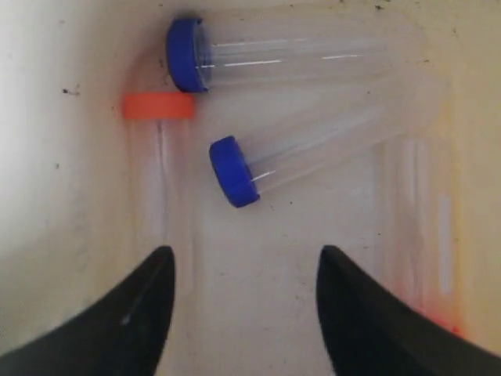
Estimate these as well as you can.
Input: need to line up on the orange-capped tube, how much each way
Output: left by 4.4 centimeters; up by 3.6 centimeters
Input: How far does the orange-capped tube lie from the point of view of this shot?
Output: 19.1 centimeters
